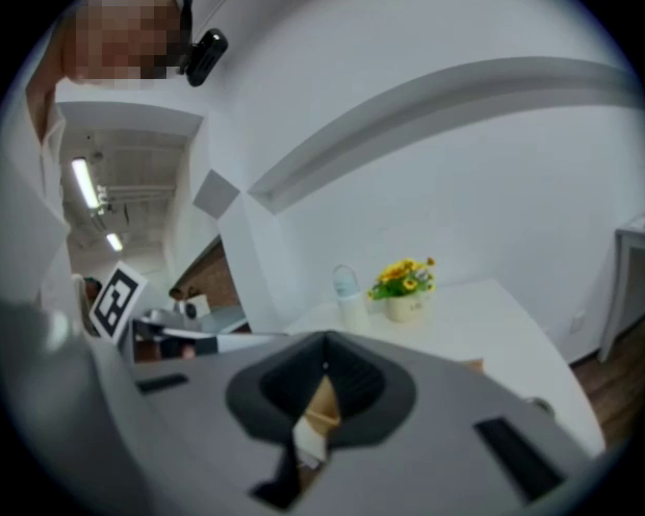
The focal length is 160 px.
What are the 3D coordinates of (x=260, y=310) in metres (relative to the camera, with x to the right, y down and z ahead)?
(-0.368, 0.313, 0.872)

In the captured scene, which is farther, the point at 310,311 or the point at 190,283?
the point at 190,283

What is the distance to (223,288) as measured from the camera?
160.2cm

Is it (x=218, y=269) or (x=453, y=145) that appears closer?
(x=453, y=145)

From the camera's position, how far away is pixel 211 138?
0.647m

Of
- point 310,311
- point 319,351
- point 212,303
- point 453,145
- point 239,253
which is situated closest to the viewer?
point 319,351

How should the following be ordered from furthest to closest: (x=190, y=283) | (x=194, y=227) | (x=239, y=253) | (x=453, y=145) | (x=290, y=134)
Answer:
(x=190, y=283) → (x=194, y=227) → (x=239, y=253) → (x=290, y=134) → (x=453, y=145)

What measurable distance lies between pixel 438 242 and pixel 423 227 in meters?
0.081

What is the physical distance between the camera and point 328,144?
600 millimetres

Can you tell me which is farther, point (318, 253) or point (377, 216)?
point (318, 253)

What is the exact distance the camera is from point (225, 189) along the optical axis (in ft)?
2.486

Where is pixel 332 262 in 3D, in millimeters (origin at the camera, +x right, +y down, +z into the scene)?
(49, 23, 770)

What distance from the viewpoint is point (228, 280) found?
148.2 centimetres

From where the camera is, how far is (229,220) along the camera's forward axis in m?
0.876

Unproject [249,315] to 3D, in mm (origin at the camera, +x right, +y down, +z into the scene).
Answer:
(-501, 395, 980)

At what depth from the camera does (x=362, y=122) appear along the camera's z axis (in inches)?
19.56

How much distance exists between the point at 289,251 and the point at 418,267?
688 mm

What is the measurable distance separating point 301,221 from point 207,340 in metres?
0.770

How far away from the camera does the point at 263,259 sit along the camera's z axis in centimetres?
79.2

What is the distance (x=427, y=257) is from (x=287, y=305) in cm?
72.1

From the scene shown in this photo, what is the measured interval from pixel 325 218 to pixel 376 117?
495 mm

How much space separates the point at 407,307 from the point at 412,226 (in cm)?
31.5

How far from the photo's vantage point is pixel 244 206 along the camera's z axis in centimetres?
76.7
